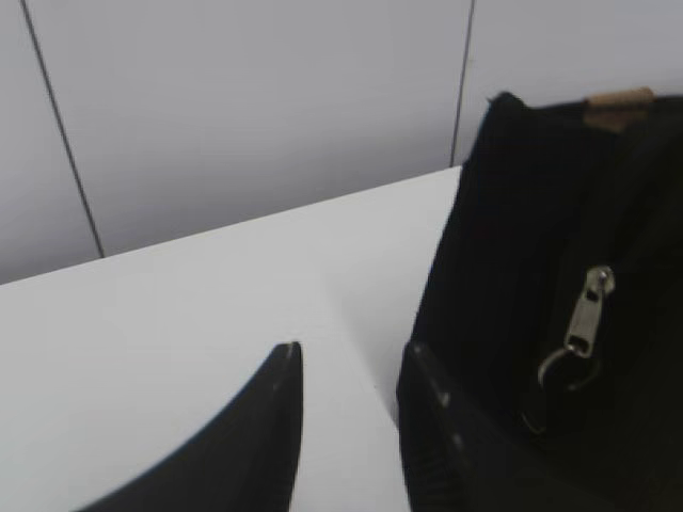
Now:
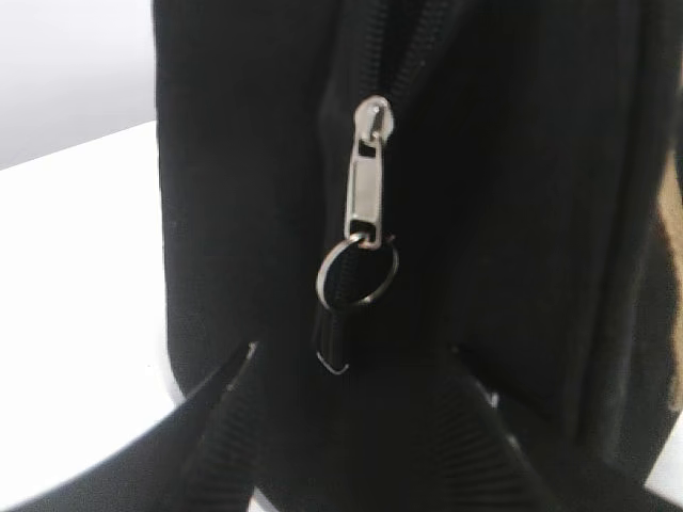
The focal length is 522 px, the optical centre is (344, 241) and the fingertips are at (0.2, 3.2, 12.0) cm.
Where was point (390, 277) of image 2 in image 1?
[591, 377]
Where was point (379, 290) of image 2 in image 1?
[582, 383]
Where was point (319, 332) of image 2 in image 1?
[528, 401]
